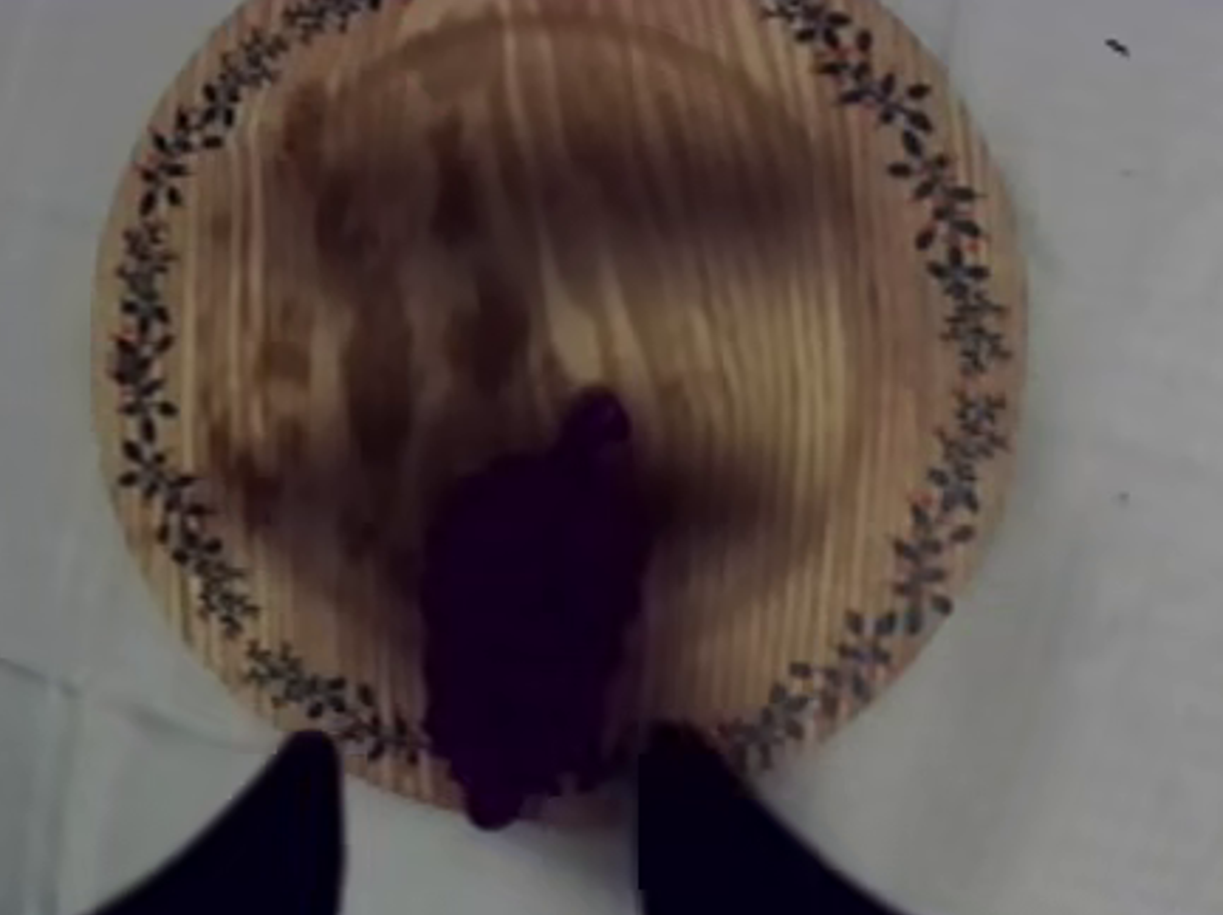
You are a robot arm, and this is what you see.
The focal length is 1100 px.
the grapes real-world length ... 4 inches
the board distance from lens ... 13 inches
